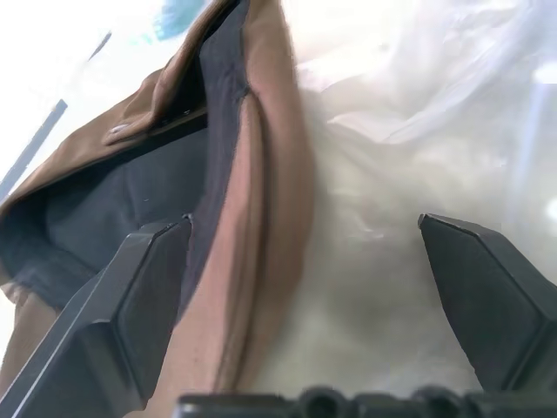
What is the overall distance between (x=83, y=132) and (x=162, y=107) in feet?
0.26

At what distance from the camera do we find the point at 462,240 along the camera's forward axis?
0.08 m

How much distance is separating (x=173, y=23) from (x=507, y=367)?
399 millimetres

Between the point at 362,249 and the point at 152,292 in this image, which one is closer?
the point at 152,292

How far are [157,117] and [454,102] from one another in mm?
133

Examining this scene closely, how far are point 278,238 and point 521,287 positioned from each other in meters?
0.06

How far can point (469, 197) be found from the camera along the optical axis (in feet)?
0.34

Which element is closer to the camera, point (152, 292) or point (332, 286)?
point (152, 292)

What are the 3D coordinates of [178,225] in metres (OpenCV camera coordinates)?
(-0.027, 0.004, 0.093)

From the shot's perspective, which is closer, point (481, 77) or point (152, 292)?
point (152, 292)

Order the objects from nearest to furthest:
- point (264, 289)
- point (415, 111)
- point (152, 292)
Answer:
point (152, 292) → point (264, 289) → point (415, 111)

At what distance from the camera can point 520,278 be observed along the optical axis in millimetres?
67

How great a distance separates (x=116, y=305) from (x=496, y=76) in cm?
13.0

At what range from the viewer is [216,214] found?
106mm

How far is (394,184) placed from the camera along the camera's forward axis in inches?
4.38

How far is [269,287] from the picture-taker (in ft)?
0.32

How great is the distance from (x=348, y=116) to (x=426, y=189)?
1.67 inches

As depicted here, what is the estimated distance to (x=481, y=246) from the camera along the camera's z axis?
76mm

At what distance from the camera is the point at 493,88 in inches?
4.39

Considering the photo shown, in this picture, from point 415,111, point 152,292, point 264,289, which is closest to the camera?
point 152,292

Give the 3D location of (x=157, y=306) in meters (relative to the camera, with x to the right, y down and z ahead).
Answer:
(-0.026, 0.022, 0.076)

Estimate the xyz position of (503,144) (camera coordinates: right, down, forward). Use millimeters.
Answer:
(70, -20, 105)

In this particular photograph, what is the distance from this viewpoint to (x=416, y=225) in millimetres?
104
